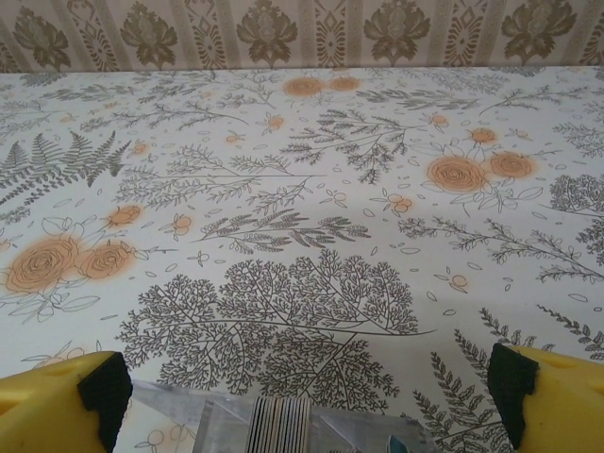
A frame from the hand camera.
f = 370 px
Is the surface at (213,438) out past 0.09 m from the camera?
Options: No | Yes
Yes
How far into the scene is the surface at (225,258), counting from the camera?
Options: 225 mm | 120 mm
225 mm
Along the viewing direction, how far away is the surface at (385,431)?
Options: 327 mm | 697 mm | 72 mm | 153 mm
153 mm
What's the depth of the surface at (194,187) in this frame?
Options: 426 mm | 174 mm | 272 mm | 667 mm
272 mm
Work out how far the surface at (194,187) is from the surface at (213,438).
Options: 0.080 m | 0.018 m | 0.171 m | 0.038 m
0.171 m
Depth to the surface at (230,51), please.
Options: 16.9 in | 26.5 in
16.9 in
